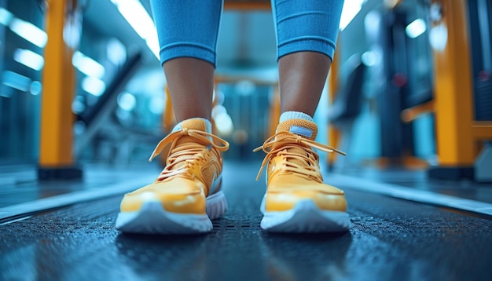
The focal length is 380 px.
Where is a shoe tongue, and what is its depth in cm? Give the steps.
Location: (300, 131)
Edge pixels: (298, 119), (301, 165)
Apparent span = √((301 - 298)² + (165 - 119)²) = 46 px
Real span ≈ 6.1 cm
Distance = focal length × real span / apparent span = 380 × 6.1 / 46 = 50.4 cm
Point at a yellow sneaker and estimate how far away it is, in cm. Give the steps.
Location: (299, 184)
Edge pixels: (283, 121), (312, 231)
Apparent span = √((312 - 283)² + (231 - 121)²) = 114 px
Real span ≈ 13.0 cm
Distance = focal length × real span / apparent span = 380 × 13.0 / 114 = 43.3 cm
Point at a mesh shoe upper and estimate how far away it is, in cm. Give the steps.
Location: (183, 171)
Edge pixels: (132, 211), (213, 135)
Apparent span = √((213 - 132)² + (211 - 135)²) = 111 px
Real span ≈ 14.3 cm
Distance = focal length × real span / apparent span = 380 × 14.3 / 111 = 49.0 cm
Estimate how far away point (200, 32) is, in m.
0.541
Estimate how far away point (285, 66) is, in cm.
53.2
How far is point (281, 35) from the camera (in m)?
0.540
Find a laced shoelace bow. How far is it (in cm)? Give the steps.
Location: (294, 143)
Edge pixels: (255, 148), (345, 155)
Apparent span = √((345 - 255)² + (155 - 148)²) = 90 px
Real span ≈ 12.1 cm
Distance = focal length × real span / apparent span = 380 × 12.1 / 90 = 51.1 cm
